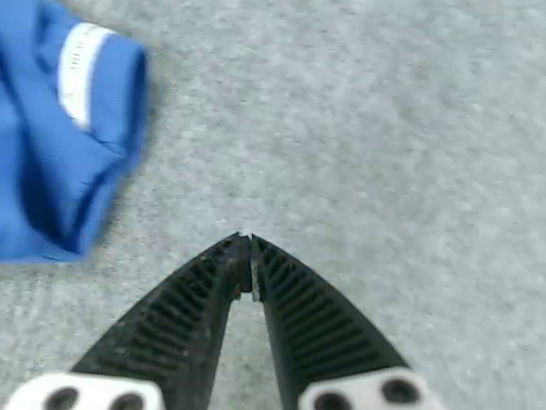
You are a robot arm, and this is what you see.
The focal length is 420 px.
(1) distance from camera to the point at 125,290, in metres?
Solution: It's about 0.211 metres away.
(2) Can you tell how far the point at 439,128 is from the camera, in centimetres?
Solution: Roughly 26.9 centimetres from the viewpoint.
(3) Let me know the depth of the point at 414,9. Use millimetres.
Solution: 252 millimetres or so.
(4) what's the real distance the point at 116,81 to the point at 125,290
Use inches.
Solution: Around 4.0 inches.
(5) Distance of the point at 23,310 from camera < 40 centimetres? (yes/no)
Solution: Yes
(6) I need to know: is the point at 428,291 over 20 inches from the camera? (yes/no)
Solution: No
